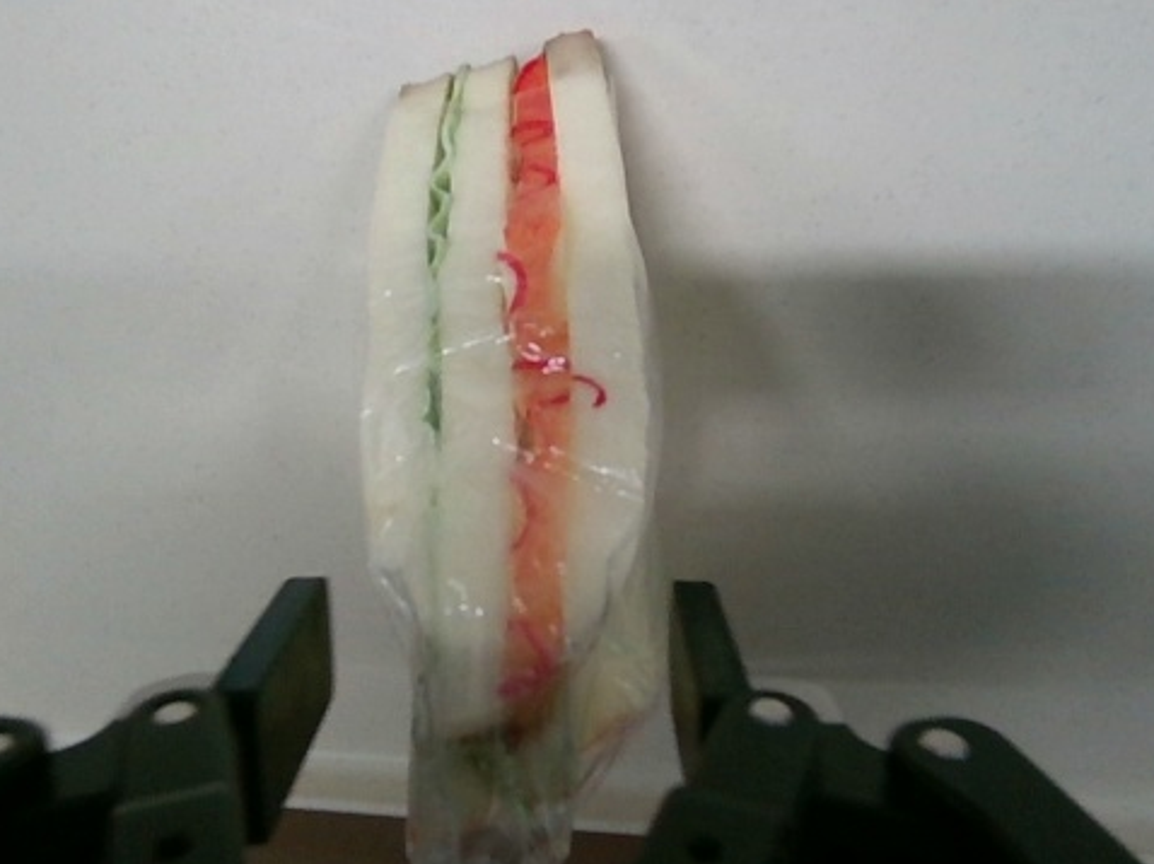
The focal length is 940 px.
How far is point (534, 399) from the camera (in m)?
0.16
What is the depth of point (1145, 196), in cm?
19.8
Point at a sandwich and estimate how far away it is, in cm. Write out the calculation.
Location: (508, 454)
Opposite edges: (360, 470), (654, 452)
Apparent size = sqrt((654 - 360)**2 + (470 - 452)**2) = 295 px
Actual size ~ 4.9 cm
Depth = focal length * actual size / apparent size = 940 * 4.9 / 295 = 15.6 cm
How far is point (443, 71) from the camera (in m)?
0.21
